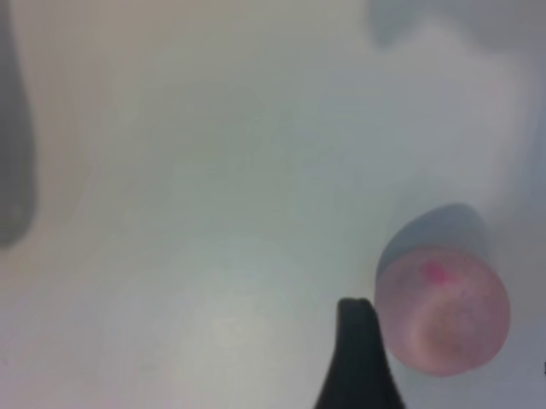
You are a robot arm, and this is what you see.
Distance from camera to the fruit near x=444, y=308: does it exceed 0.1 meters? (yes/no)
yes
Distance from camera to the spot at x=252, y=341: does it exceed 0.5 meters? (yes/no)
no
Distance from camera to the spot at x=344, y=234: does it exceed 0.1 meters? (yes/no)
yes
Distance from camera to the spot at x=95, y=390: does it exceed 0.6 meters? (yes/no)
no
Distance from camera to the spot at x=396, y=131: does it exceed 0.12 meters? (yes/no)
yes
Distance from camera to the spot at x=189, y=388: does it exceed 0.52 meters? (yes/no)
no
